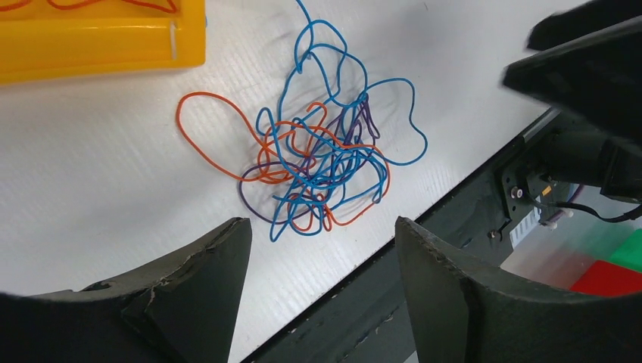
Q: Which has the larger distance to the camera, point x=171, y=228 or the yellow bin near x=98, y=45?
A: Point x=171, y=228
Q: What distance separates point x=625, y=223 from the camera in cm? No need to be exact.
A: About 55 cm
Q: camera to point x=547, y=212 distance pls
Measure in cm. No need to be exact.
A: About 42 cm
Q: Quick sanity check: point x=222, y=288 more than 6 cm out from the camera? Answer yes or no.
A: Yes
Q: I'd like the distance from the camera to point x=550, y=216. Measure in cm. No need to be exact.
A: About 42 cm
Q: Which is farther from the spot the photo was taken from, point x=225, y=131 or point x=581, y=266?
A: Point x=581, y=266
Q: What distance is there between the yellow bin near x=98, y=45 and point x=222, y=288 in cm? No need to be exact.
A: About 12 cm
